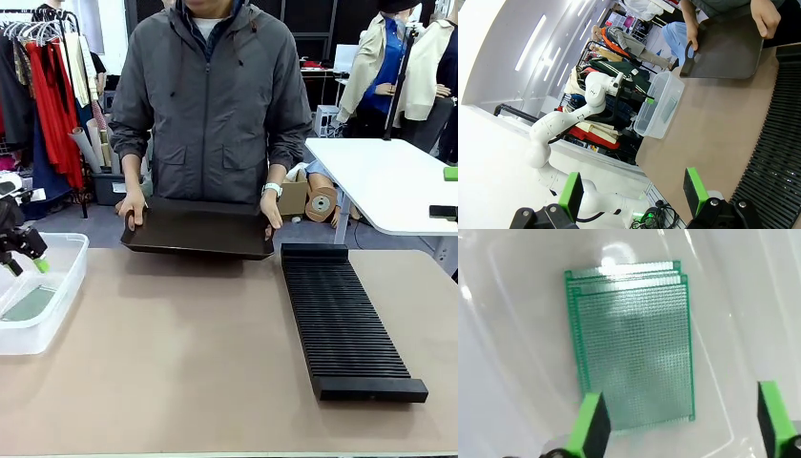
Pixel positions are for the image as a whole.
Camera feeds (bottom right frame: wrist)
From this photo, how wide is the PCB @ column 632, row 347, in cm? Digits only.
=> 8.7
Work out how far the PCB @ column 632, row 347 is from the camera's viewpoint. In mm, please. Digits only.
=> 236
